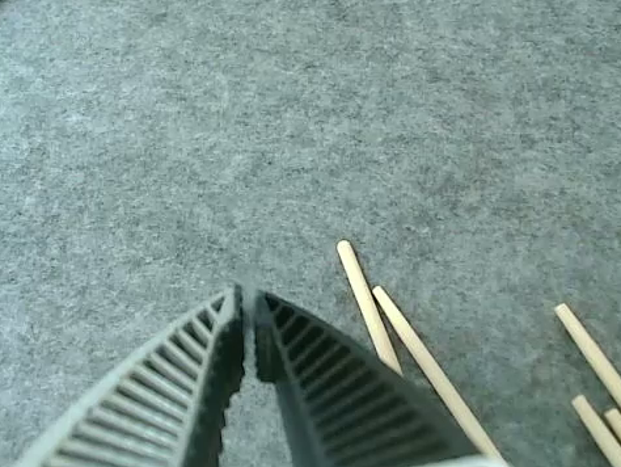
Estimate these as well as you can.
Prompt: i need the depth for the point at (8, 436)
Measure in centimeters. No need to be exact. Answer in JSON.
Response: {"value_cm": 21}

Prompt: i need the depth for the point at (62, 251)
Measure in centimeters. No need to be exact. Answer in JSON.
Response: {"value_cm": 24}

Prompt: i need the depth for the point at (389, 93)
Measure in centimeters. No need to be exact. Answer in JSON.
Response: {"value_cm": 27}

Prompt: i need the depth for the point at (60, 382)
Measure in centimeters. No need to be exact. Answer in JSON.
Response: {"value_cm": 21}

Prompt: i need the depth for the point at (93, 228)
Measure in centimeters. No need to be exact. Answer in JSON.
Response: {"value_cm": 24}

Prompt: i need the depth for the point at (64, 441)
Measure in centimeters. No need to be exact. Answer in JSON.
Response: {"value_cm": 9}

